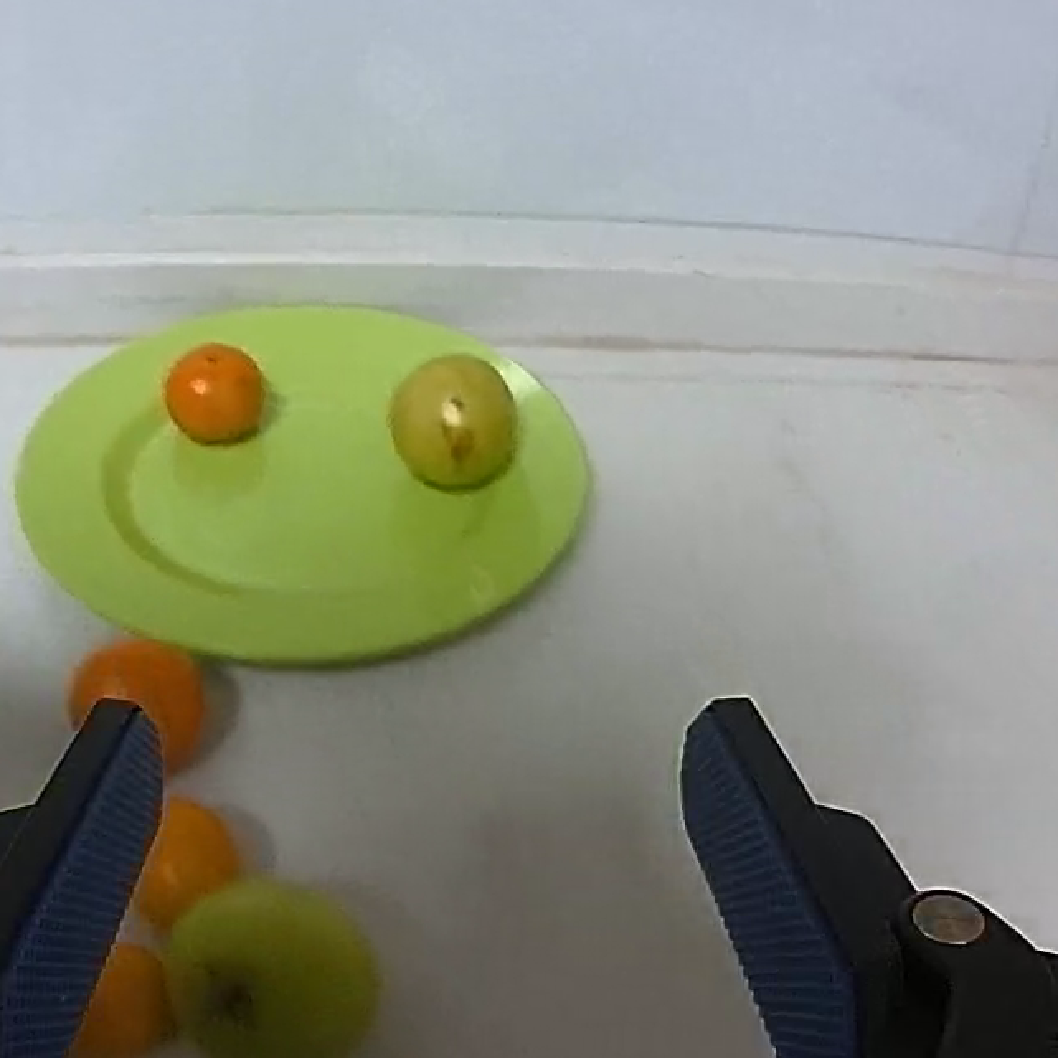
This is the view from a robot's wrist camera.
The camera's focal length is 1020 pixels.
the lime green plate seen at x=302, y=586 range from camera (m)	0.35
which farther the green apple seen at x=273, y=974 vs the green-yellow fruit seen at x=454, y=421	green-yellow fruit
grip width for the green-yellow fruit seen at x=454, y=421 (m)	0.05
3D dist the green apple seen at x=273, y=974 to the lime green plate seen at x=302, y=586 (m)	0.17
